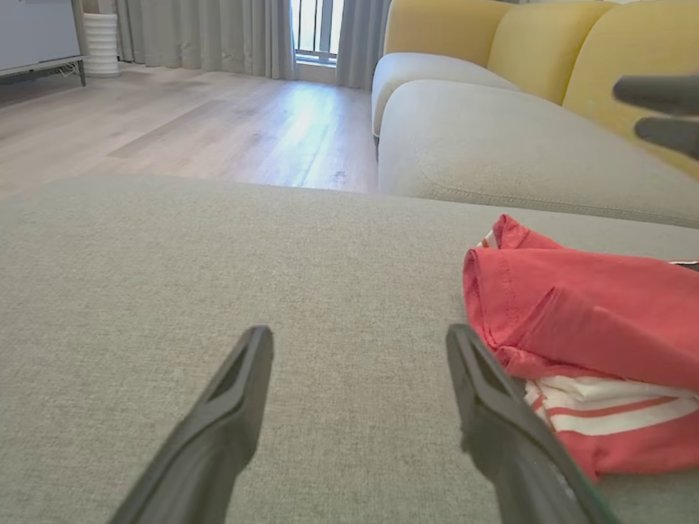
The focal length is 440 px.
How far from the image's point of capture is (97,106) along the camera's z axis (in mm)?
2222

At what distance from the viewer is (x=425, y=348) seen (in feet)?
0.779

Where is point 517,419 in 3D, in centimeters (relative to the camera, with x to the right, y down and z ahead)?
(2.8, 2.6, 7.1)

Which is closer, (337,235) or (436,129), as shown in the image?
(337,235)

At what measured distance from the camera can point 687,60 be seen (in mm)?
951

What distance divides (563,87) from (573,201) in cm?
120.1

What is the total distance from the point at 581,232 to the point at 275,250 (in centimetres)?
28.0

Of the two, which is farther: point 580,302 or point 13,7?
point 13,7

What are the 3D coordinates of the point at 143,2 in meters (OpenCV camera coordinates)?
(-1.511, -1.908, 3.371)

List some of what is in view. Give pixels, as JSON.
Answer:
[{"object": "garment", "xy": [664, 337]}]

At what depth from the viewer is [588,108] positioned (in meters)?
1.376

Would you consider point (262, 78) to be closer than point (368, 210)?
No

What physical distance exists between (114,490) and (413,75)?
177.3 cm

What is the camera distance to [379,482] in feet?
0.564

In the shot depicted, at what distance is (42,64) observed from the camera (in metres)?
2.245

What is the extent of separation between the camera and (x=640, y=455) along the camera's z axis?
17.7 centimetres

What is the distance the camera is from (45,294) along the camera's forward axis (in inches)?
10.20

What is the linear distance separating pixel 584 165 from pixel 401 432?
0.664m
